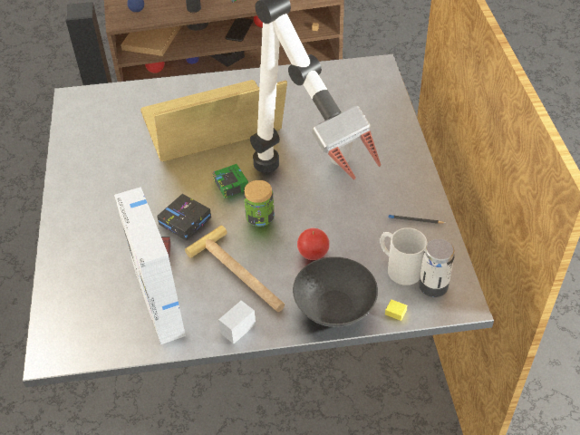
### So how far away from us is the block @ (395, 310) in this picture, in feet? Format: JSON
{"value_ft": 5.8}

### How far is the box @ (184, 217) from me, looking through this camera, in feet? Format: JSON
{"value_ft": 6.4}

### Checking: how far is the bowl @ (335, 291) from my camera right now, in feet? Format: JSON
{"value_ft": 6.0}

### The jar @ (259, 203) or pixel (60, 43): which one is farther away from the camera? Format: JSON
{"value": "pixel (60, 43)"}

